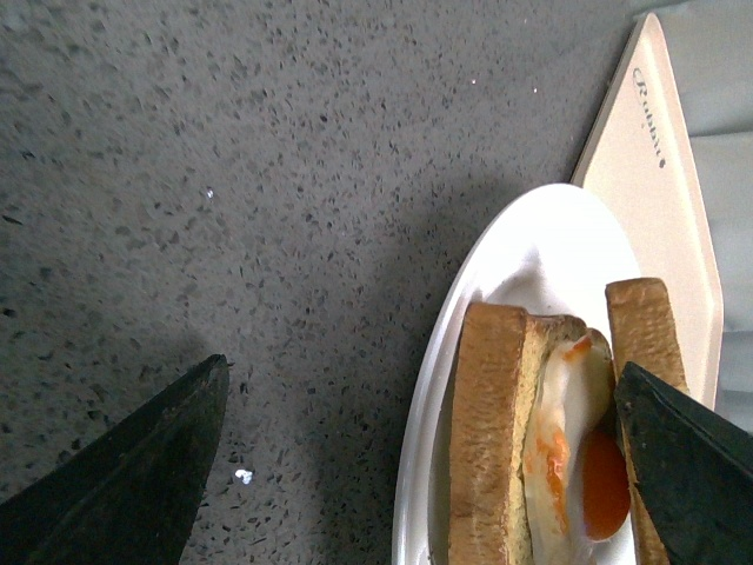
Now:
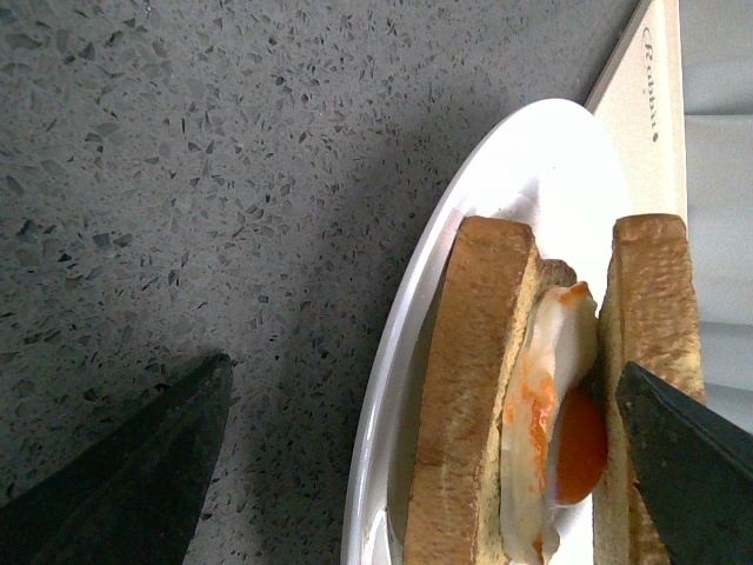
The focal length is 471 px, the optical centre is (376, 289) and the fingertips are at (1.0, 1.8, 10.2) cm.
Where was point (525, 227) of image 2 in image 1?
[519, 310]
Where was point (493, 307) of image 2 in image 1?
[500, 379]
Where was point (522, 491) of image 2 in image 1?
[547, 533]
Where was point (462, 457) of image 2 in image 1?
[489, 508]
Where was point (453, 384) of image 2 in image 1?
[474, 446]
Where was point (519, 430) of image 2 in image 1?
[538, 479]
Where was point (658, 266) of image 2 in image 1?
[645, 326]
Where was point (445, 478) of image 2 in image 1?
[476, 527]
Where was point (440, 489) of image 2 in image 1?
[473, 537]
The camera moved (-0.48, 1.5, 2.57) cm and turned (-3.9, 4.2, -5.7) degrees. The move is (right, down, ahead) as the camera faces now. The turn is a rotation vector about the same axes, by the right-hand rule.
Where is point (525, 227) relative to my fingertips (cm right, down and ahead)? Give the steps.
Same point in image 1: (519, 310)
Lens distortion: small
Without the rotation = (519, 310) rotated by (3.9, -4.2, 5.7) degrees = (481, 290)
Disparity in y = 290 - 227 = 63 px
Pixels from centre = 290 - 289 = 1 px
Depth = (focal length * move down - pixels from centre * move ahead) / disparity = (471 * 1.5 - 1 * 2.57) / 63 = (706.5 - 2.57) / 63 = 703.93 / 63 = 11.2 cm
Right of the camera = (x - centre x) * depth / focal length = (525 - 376) * 11.2 / 471 = 3.5 cm
Down from the camera = (y - centre y) * depth / focal length = (227 - 289) * 11.2 / 471 = -1.5 cm
Offset = (right, down, depth) - fingertips = (3.5, -1.5, 11.2) - (1.0, 1.8, 10.2) = (2.5, -3.3, 1.0) cm
Is that point where the fingertips would close? no
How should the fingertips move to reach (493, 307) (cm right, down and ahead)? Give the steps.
Same point in image 1: (500, 379)
Lens distortion: small
Without the rotation = (500, 379) rotated by (3.9, -4.2, 5.7) degrees = (455, 355)
Disparity in y = 355 - 307 = 48 px
Pixels from centre = 355 - 289 = 66 px
Depth = (focal length * move down - pixels from centre * move ahead) / disparity = (471 * 1.5 - 66 * 2.57) / 48 = (706.5 - 169.62) / 48 = 536.88 / 48 = 11.2 cm
Right of the camera = (x - centre x) * depth / focal length = (493 - 376) * 11.2 / 471 = 2.8 cm
Down from the camera = (y - centre y) * depth / focal length = (307 - 289) * 11.2 / 471 = 0.4 cm
Offset = (right, down, depth) - fingertips = (2.8, 0.4, 11.2) - (1.0, 1.8, 10.2) = (1.8, -1.4, 1.0) cm
Is that point where the fingertips would close? no
